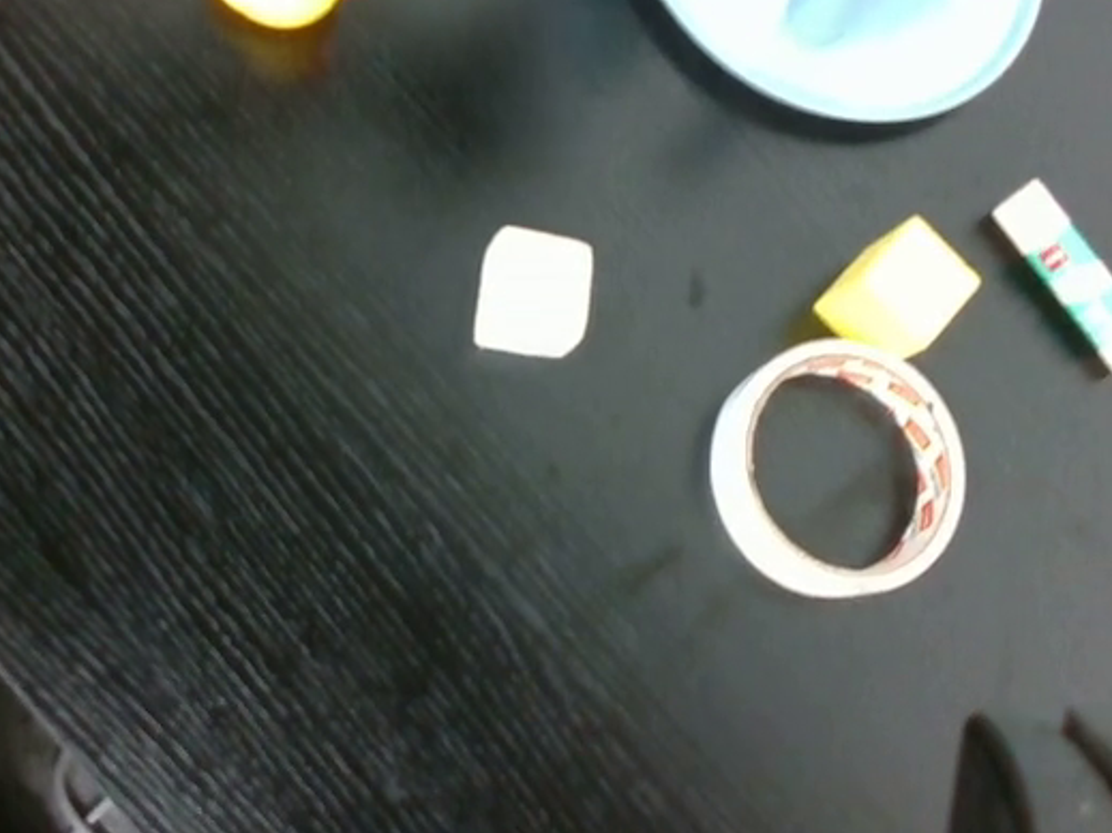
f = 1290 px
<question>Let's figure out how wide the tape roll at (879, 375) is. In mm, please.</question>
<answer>96 mm</answer>
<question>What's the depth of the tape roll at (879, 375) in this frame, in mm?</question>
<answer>481 mm</answer>
